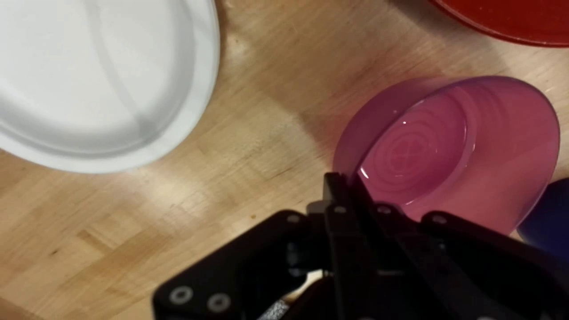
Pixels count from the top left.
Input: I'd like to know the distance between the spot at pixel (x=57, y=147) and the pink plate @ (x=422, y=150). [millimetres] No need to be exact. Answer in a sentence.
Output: The spot at pixel (x=57, y=147) and the pink plate @ (x=422, y=150) sit about 215 mm from each other.
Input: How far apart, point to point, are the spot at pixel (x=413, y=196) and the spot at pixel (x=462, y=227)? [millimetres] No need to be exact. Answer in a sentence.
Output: The spot at pixel (x=413, y=196) and the spot at pixel (x=462, y=227) sit about 106 mm from each other.
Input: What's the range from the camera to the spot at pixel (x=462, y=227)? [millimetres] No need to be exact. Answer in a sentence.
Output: Along the camera's viewing axis, the spot at pixel (x=462, y=227) is 115 mm out.
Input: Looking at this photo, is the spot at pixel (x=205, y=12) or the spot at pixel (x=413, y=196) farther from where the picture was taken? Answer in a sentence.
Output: Between the spot at pixel (x=205, y=12) and the spot at pixel (x=413, y=196), the more distant from the lens is the spot at pixel (x=413, y=196).
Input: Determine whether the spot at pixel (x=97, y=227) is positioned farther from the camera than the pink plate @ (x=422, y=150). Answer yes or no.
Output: Yes
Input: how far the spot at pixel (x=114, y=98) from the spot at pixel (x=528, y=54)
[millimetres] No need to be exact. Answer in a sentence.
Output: The spot at pixel (x=114, y=98) and the spot at pixel (x=528, y=54) sit about 232 mm from each other.
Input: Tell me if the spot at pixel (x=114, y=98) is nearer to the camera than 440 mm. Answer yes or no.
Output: Yes
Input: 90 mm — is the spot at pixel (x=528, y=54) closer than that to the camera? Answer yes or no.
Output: No
